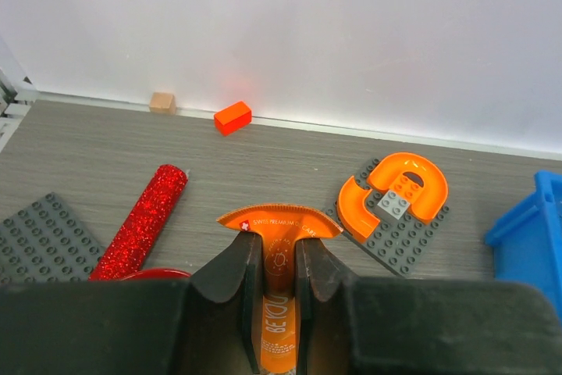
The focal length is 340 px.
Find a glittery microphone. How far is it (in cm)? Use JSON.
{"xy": [121, 262], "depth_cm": 34.3}
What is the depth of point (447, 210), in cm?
44.8
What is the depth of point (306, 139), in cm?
50.4
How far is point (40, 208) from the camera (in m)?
0.396
